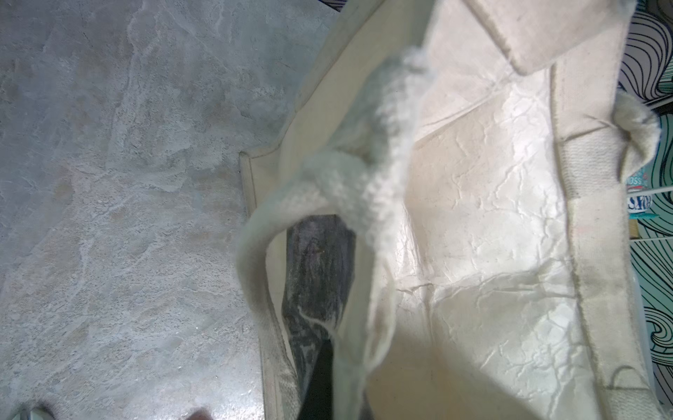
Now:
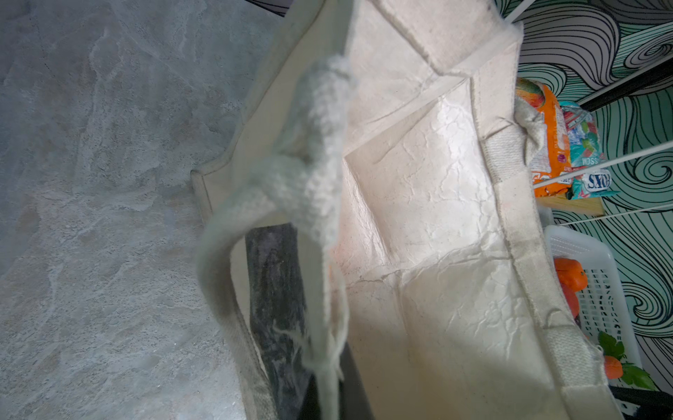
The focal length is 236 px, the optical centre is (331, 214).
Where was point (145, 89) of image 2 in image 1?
[180, 67]
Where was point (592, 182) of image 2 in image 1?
[633, 203]
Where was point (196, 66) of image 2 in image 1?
[231, 47]
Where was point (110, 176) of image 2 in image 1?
[143, 154]
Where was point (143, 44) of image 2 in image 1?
[180, 20]
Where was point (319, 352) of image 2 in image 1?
moved
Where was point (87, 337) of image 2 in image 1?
[113, 313]
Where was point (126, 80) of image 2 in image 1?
[161, 56]
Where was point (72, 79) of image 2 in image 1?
[109, 51]
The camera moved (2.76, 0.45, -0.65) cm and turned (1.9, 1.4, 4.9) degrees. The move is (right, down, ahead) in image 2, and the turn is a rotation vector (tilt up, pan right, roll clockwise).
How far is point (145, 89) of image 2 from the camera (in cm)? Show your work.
Same point in image 1: (180, 67)
Lens distortion: small, but non-square pixels can throw off triangulation
Depth by eye: about 29.2 cm
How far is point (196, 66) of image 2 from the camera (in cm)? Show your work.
Same point in image 1: (231, 47)
Lens distortion: small, but non-square pixels can throw off triangulation
Depth by eye: about 32.7 cm
